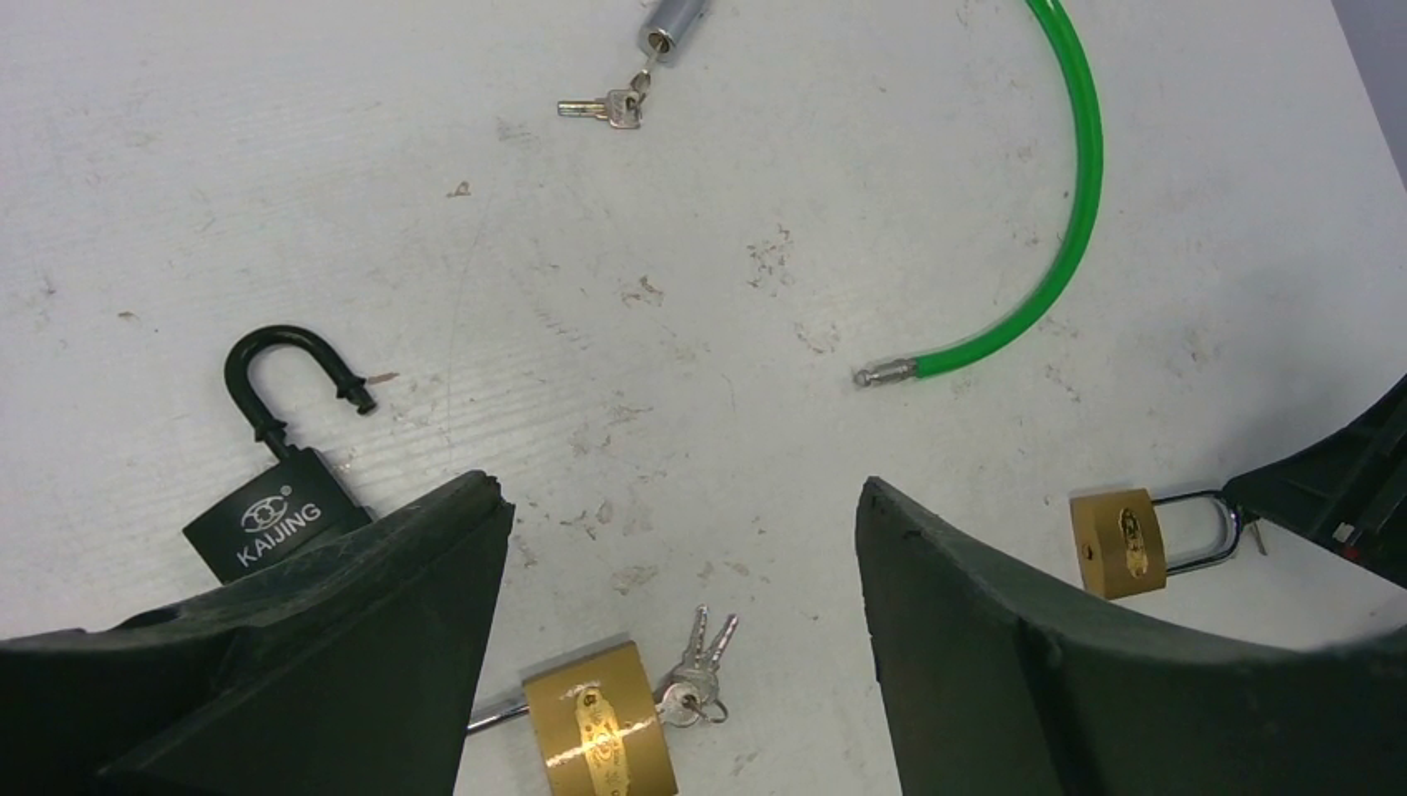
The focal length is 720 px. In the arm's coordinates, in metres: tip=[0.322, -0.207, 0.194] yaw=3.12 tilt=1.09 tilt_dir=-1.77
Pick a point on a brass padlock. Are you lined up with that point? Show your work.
Brass padlock: pixel (1115, 518)
Spot straight below the gripper: (566, 512)
Gap right in the image: about 0.296 m
Gap up in the image: about -0.001 m
Image right, in the arm's axes = (cos(yaw), sin(yaw)) = (cos(3.12), sin(3.12)) = (-1.000, 0.022)
Image up, in the arm's axes = (-sin(yaw), cos(yaw)) = (-0.022, -1.000)
Move = gap right * image right + gap up * image up = 0.296 * (-1.000, 0.022) + (-0.001) * (-0.022, -1.000) = (-0.296, 0.008) m
Target = tip + move = (0.322, -0.207) + (-0.296, 0.008) = (0.026, -0.199) m
Length of the move = sqrt((-0.296)^2 + 0.008^2) = 0.296 m
Lined up (within 0.02 m)? 0.296 >= 0.02, so no
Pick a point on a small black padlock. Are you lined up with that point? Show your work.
Small black padlock: pixel (291, 509)
Spot straight below the gripper: (566, 512)
Gap right in the image: about -0.106 m
Gap up in the image: about -0.002 m
Image right, in the arm's axes = (cos(yaw), sin(yaw)) = (cos(3.12), sin(3.12)) = (-1.000, 0.022)
Image up, in the arm's axes = (-sin(yaw), cos(yaw)) = (-0.022, -1.000)
Move = gap right * image right + gap up * image up = -0.106 * (-1.000, 0.022) + (-0.002) * (-0.022, -1.000) = (0.106, 0.000) m
Target = tip + move = (0.322, -0.207) + (0.106, 0.000) = (0.428, -0.207) m
Length of the move = sqrt(0.106^2 + 0.000^2) = 0.106 m
Lined up (within 0.02 m)? 0.106 >= 0.02, so no
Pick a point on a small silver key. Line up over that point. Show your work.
Small silver key: pixel (613, 108)
Spot straight below the gripper: (566, 512)
Gap right in the image: about 0.014 m
Gap up in the image: about 0.194 m
Image right, in the arm's axes = (cos(yaw), sin(yaw)) = (cos(3.12), sin(3.12)) = (-1.000, 0.022)
Image up, in the arm's axes = (-sin(yaw), cos(yaw)) = (-0.022, -1.000)
Move = gap right * image right + gap up * image up = 0.014 * (-1.000, 0.022) + 0.194 * (-0.022, -1.000) = (-0.018, -0.194) m
Target = tip + move = (0.322, -0.207) + (-0.018, -0.194) = (0.304, -0.401) m
Length of the move = sqrt((-0.018)^2 + (-0.194)^2) = 0.195 m
Already lined up (within 0.02 m)? 0.195 >= 0.02, so no
